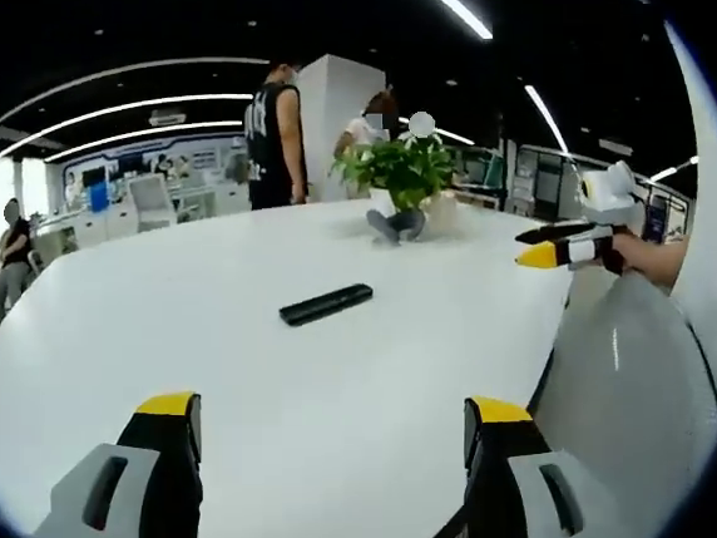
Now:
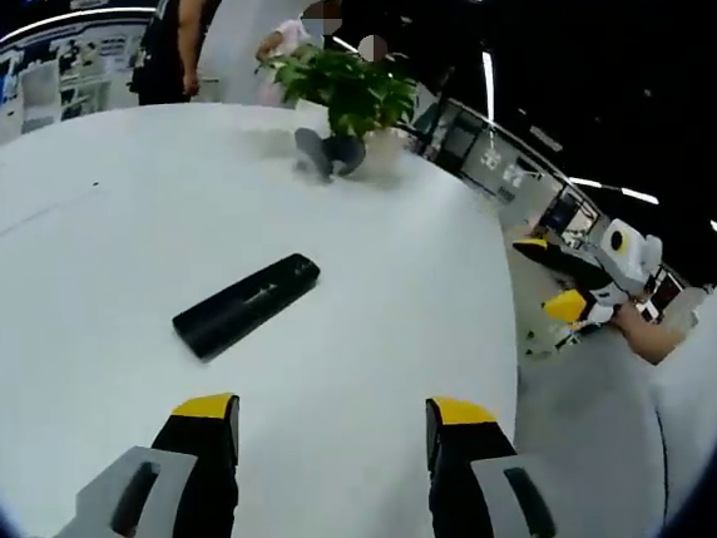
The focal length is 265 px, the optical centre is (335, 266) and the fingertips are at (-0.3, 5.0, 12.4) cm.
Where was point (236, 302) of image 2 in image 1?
[322, 303]
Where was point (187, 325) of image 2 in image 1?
[289, 310]
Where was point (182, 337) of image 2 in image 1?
[285, 316]
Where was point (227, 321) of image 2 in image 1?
[317, 311]
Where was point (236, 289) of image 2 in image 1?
[322, 298]
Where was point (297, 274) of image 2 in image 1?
[357, 294]
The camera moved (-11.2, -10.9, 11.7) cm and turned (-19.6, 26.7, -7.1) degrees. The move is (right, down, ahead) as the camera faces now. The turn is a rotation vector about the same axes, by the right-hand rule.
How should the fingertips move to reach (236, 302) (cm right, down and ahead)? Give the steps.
Same point in image 1: (322, 303)
Lens distortion: small
Corrected for the turn = (322, 303) rotated by (19.6, -26.7, 7.1) degrees = (184, 197)
Parallax in y = 197 - 302 = -105 px
Pixels from centre = 197 - 266 = -69 px
Depth = (focal length × move down - pixels from centre × move ahead) / parallax = (265 × (-10.9) - (-69) × 11.7) / (-105) = (-2888.5 - (-807.3)) / (-105) = -2081.2 / (-105) = 19.8 cm
Right of the camera ≈ -7.8 cm
Down from the camera ≈ 2.9 cm
From the fingertips = (right, down, depth) - fingertips = (-7.8, 2.9, 19.8) - (-0.3, 5.0, 12.4) = (-7.5, -2.1, 7.4) cm
Would the fingertips close on that exact spot? no
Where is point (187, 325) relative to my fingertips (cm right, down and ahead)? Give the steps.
Same point in image 1: (289, 310)
Lens distortion: large, but it has little effect on this depth
Corrected for the turn = (289, 310) rotated by (19.6, -26.7, 7.1) degrees = (136, 200)
Parallax in y = 200 - 325 = -125 px
Pixels from centre = 200 - 266 = -66 px
Depth = (focal length × move down - pixels from centre × move ahead) / parallax = (265 × (-10.9) - (-66) × 11.7) / (-125) = (-2888.5 - (-772.2)) / (-125) = -2116.3 / (-125) = 16.9 cm
Right of the camera ≈ -10.8 cm
Down from the camera ≈ 4.4 cm
From the fingertips = (right, down, depth) - fingertips = (-10.8, 4.4, 16.9) - (-0.3, 5.0, 12.4) = (-10.5, -0.6, 4.5) cm
Would the fingertips close on that exact spot? no
